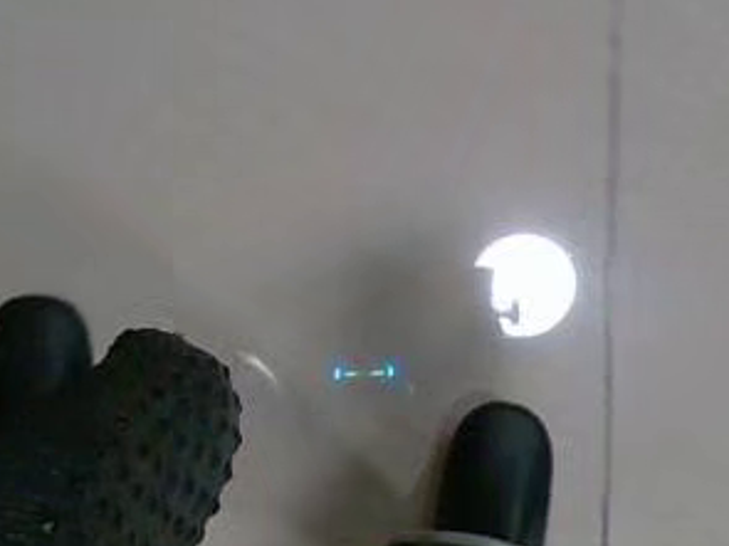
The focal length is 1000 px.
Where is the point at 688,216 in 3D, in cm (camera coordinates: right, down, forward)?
(19.7, -3.5, 59.3)

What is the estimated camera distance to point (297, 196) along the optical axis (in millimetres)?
633

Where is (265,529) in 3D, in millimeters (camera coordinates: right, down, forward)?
(-60, 158, 628)

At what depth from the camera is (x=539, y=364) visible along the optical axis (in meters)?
0.61

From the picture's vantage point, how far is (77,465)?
7.8 centimetres

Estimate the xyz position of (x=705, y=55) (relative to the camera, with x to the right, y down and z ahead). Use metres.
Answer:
(0.208, -0.133, 0.592)

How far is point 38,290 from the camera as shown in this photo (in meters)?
0.65

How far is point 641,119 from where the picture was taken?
1.963ft

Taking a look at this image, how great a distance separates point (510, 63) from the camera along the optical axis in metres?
0.61

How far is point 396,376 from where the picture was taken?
62.1 centimetres

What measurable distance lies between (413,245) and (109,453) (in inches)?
21.42

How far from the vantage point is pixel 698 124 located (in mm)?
593

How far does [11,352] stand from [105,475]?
1.614 ft

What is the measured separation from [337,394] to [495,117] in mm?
196

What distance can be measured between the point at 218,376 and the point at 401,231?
0.53 m

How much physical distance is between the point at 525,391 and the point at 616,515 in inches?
3.70

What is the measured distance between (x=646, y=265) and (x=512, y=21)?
17.1 cm

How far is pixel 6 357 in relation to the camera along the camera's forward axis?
0.54m
